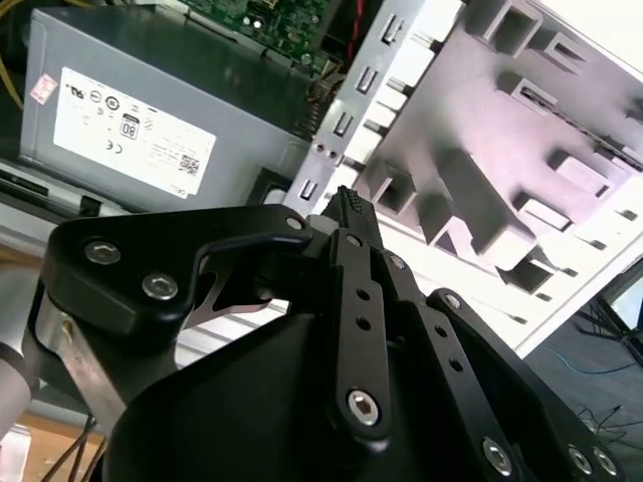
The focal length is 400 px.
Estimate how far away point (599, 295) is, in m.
1.297
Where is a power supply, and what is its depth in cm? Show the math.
Location: (152, 111)
Edges: (26, 107), (308, 111)
Apparent size = sqrt((308 - 26)^2 + (111 - 107)^2) = 282 px
Actual size: about 14.9 cm
Depth = focal length * actual size / apparent size = 400 * 14.9 / 282 = 21.1 cm
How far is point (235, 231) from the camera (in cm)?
10.2
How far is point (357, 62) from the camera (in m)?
0.170
